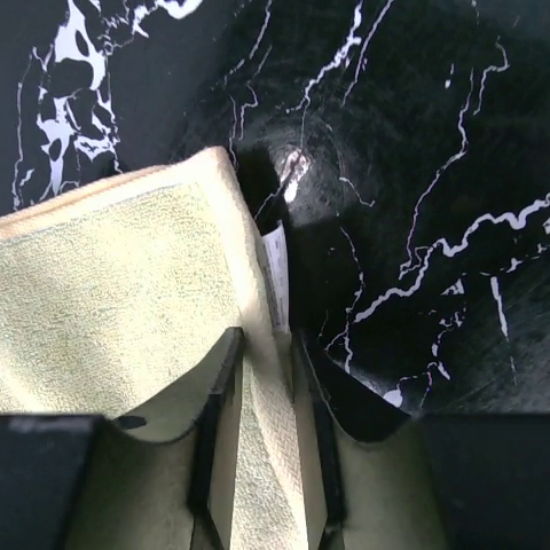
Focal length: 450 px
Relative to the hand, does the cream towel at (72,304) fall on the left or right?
Left.

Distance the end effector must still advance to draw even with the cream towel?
2.6 cm.

